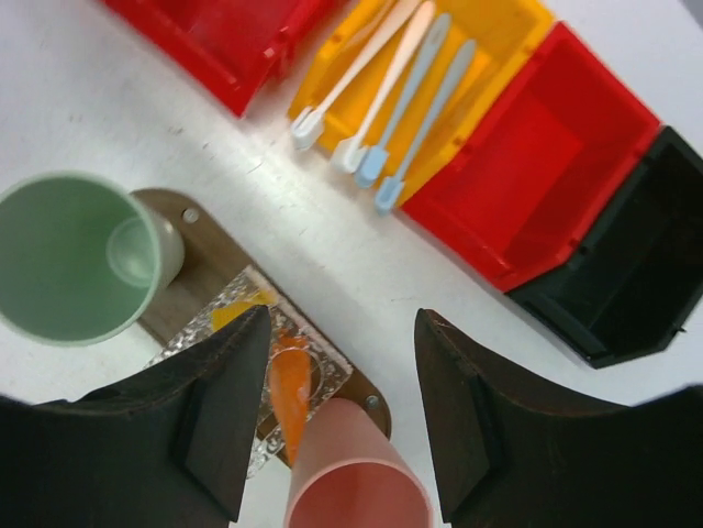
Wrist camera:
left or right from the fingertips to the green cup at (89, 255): left
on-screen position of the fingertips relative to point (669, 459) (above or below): above
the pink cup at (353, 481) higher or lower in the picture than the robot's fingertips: lower
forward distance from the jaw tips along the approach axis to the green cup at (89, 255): 117 mm
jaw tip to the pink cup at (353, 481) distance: 236 mm
